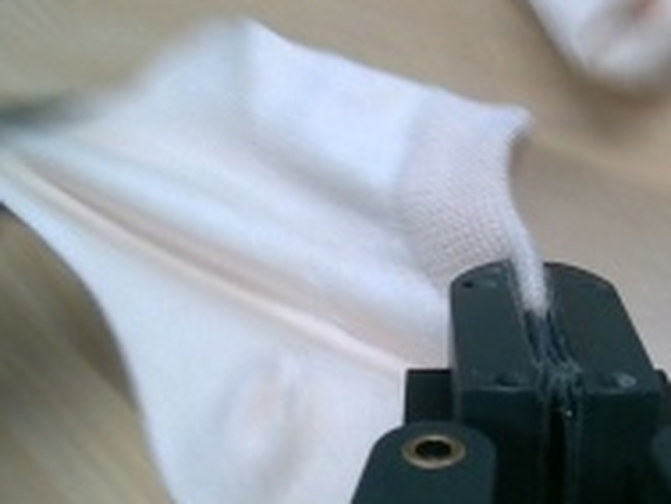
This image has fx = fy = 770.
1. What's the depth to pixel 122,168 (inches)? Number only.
7.9
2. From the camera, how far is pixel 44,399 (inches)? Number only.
10.0
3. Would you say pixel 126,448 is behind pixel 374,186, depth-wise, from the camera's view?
Yes
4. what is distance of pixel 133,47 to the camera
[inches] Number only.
14.3
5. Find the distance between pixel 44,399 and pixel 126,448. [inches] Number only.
1.7
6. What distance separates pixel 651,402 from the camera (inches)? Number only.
2.9
